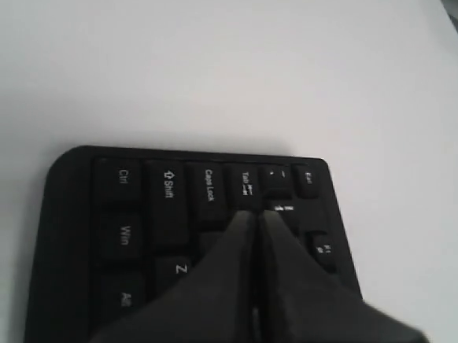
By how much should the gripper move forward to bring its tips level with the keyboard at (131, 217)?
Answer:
~36 millimetres.
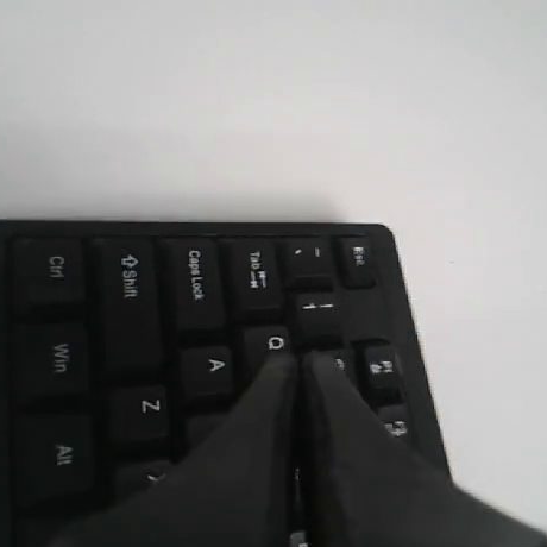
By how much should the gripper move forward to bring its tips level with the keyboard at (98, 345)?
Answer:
~38 millimetres.
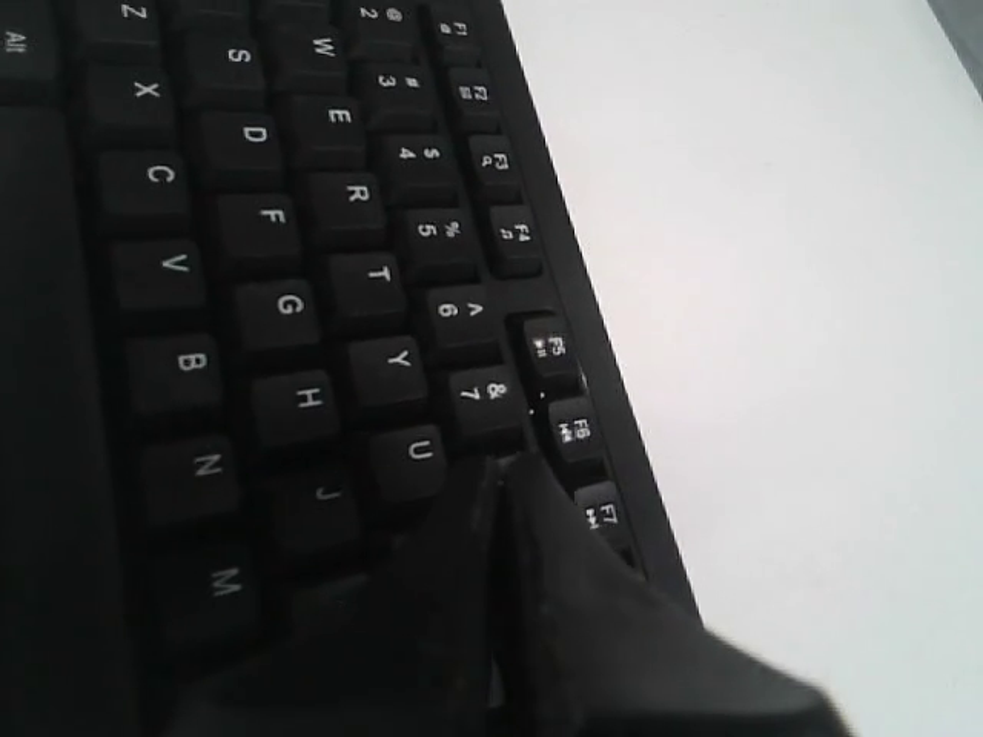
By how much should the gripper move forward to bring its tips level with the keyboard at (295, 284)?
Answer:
~41 millimetres.
